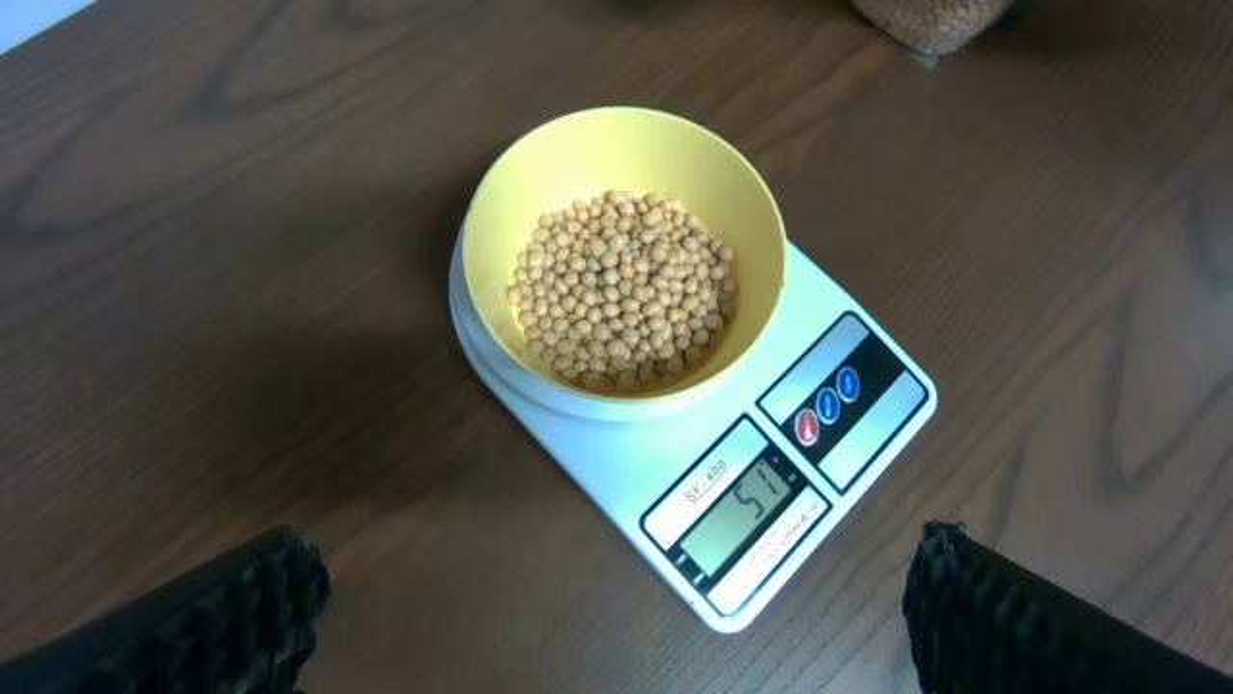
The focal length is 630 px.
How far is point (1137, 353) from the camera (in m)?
0.325
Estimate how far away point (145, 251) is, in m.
0.310
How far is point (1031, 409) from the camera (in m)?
0.310
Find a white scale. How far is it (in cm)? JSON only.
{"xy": [725, 480], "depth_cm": 27.0}
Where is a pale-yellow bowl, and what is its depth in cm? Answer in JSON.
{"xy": [636, 151], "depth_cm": 26.9}
